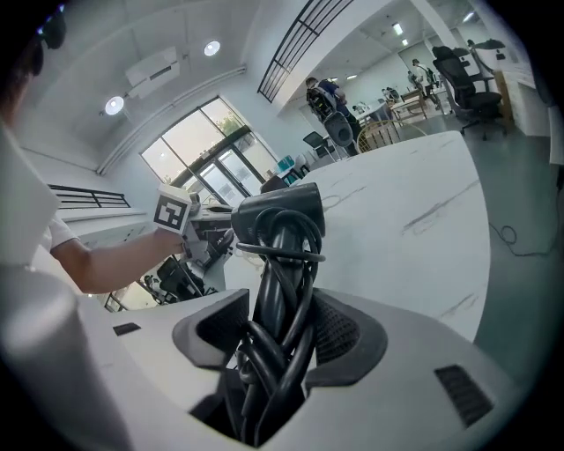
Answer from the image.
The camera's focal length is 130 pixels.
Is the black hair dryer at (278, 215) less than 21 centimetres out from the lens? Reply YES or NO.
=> YES
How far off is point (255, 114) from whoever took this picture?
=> It's about 410.3 centimetres away.
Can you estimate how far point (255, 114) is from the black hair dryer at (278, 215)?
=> About 572.3 centimetres, straight-line.
